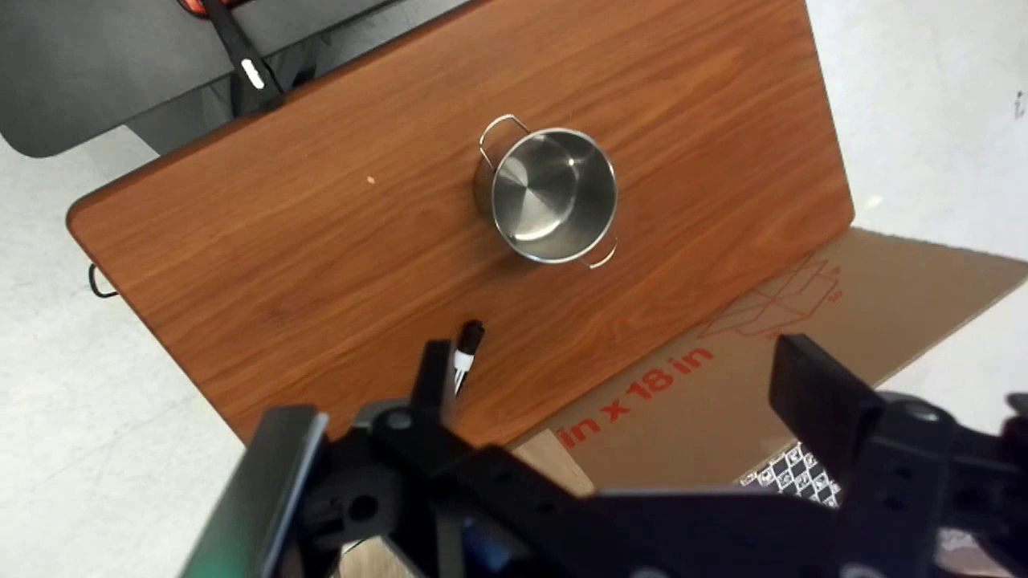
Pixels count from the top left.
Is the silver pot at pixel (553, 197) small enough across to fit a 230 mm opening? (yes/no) yes
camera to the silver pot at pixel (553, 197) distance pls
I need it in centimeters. Roughly 46.4 cm.
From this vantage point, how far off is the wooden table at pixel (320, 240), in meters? Somewhere near 0.431 m.
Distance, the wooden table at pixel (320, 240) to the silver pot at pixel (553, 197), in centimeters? About 17.9 cm, straight-line.
